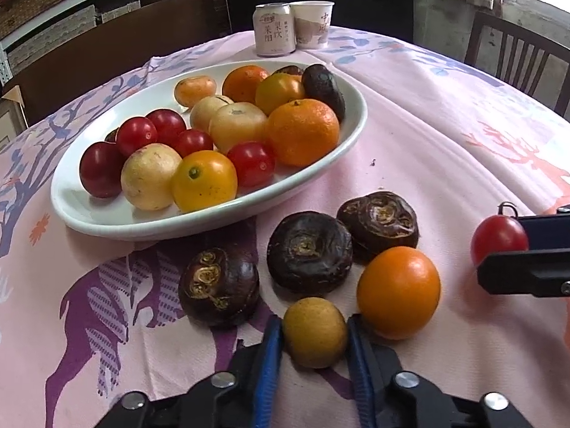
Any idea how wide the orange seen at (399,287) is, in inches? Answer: Roughly 1.4 inches.
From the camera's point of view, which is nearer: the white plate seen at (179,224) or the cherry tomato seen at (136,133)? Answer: Closer: the white plate
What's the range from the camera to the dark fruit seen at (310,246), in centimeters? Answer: I'd estimate 13.0 centimeters.
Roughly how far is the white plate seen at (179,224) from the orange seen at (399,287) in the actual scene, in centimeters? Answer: roughly 9.6 centimeters
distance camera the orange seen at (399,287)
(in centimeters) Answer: Approximately 10.7 centimeters.
